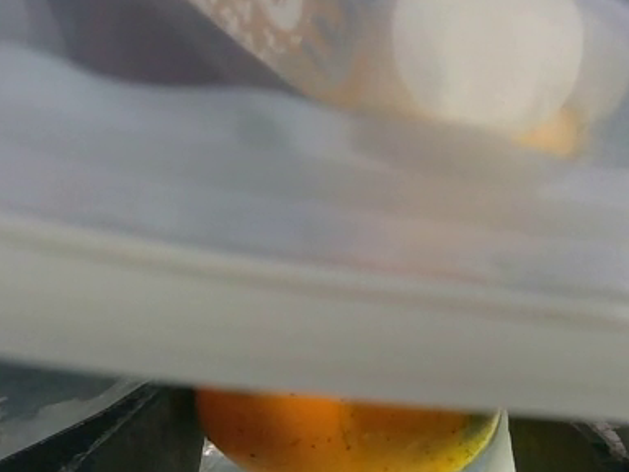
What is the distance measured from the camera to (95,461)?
8.8cm

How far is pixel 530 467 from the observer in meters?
0.12

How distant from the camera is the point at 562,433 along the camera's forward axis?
101mm

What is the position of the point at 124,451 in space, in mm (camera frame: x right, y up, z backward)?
(-29, -33, -96)

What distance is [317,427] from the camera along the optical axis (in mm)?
102

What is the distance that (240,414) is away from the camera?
4.11 inches

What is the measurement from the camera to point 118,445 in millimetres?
95

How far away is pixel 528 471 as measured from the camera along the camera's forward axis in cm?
12.1

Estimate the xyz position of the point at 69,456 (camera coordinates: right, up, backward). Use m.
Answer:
(-0.035, -0.031, -0.090)

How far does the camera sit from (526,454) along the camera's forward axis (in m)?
0.12

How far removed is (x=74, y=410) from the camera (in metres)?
0.15
